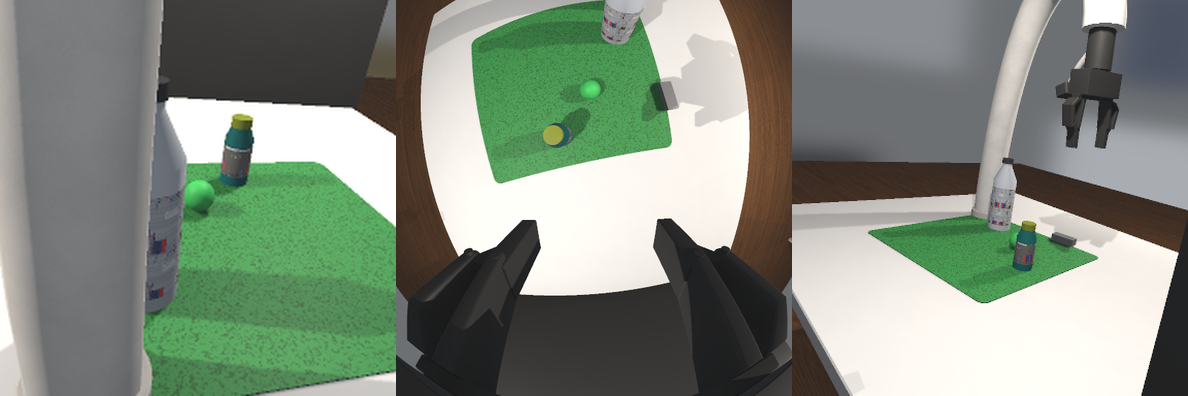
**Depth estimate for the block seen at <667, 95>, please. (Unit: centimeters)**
Roughly 29.3 centimeters from the viewpoint.

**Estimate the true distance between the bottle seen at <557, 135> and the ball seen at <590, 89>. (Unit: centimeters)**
My estimate is 11.6 centimeters.

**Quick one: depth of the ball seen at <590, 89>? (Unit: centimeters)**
27.0 centimeters or so.

